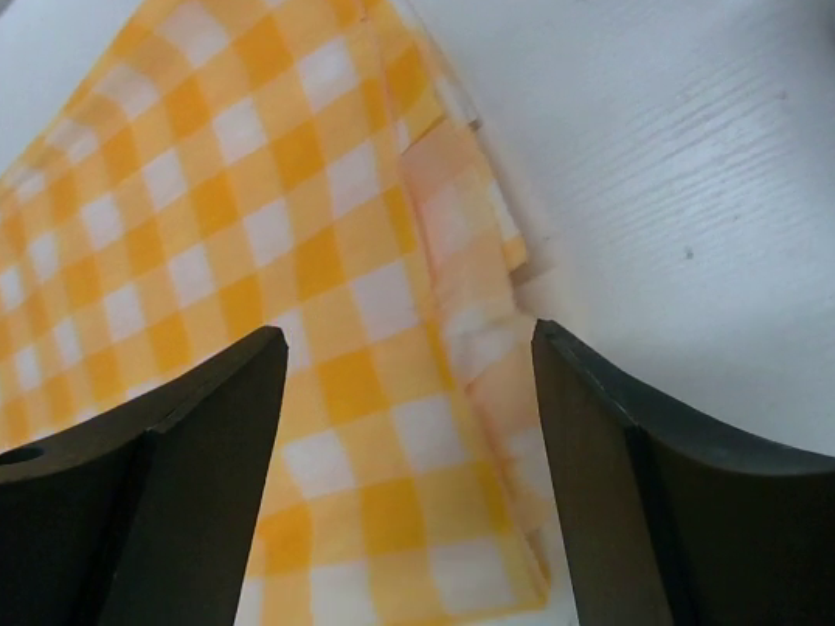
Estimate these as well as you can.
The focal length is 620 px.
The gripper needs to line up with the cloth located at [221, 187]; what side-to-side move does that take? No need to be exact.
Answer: 9 cm left, approximately.
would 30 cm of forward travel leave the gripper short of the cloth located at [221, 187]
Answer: no
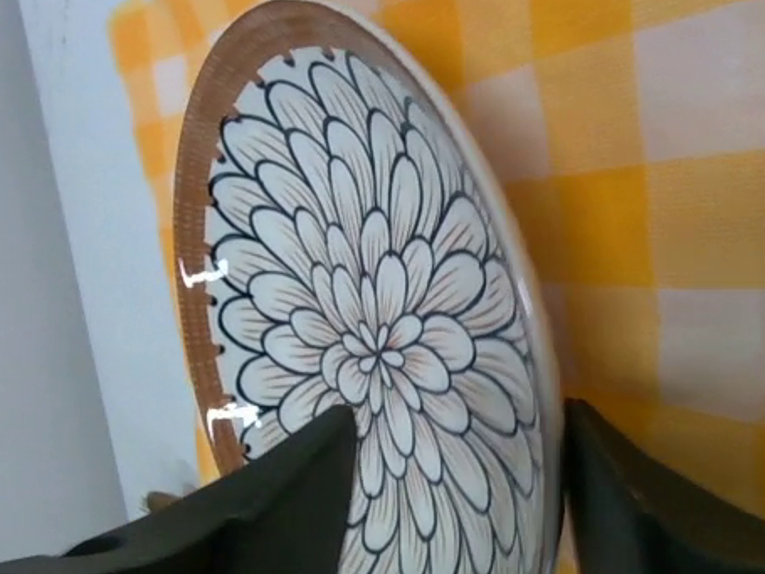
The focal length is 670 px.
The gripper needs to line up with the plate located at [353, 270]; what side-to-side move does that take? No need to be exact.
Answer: 4 cm left, approximately.
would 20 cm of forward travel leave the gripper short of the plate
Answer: no
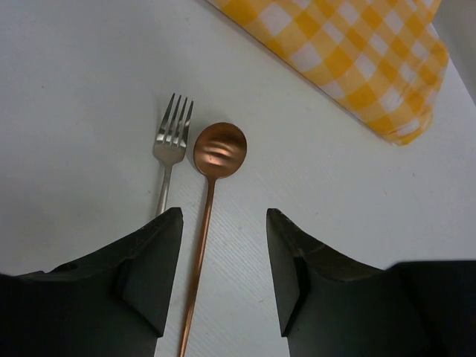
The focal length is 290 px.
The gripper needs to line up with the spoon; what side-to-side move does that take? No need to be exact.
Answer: 1 cm left, approximately.
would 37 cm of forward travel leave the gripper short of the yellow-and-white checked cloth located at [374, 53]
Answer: no
